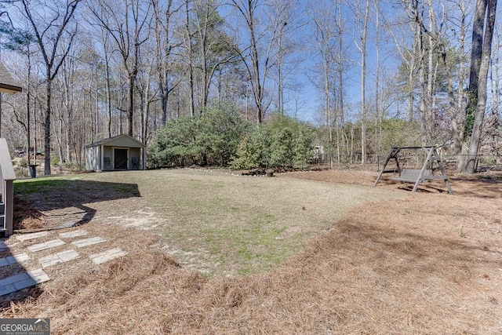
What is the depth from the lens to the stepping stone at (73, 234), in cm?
302.5
